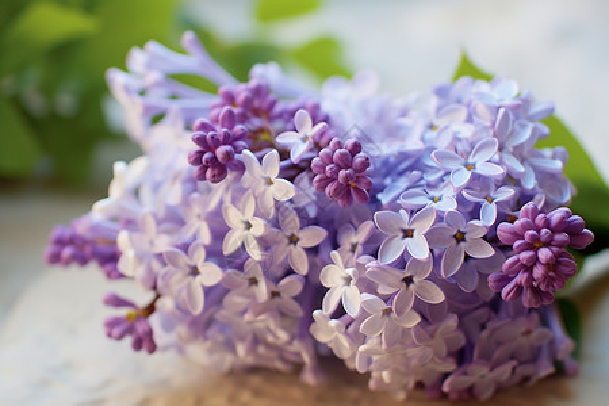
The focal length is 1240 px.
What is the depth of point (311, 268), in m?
0.312
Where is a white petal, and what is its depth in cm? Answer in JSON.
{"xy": [452, 259], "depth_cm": 29.1}
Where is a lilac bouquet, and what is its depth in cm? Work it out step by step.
Pixel: (334, 228)
Endpoints: (58, 228), (574, 264)
Span in pixels = √((574 − 58)² + (264 − 228)²) = 517 px
Real span ≈ 13.0 cm
Distance = focal length × real span / span in pixels = 1240 × 13.0 / 517 = 31.2 cm
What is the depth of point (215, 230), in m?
0.317
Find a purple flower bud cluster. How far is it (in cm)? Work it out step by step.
Pixel: (539, 255)
Endpoints: (509, 301), (567, 209)
Span in pixels = √((567 − 509)² + (301 − 209)²) = 109 px
Real span ≈ 2.5 cm
Distance = focal length × real span / span in pixels = 1240 × 2.5 / 109 = 28.4 cm
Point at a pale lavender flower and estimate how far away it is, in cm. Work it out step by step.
Pixel: (406, 283)
Endpoints: (366, 274), (443, 292)
Span in pixels = √((443 − 366)² + (292 − 274)²) = 79 px
Real span ≈ 1.9 cm
Distance = focal length × real span / span in pixels = 1240 × 1.9 / 79 = 29.8 cm
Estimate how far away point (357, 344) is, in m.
0.304
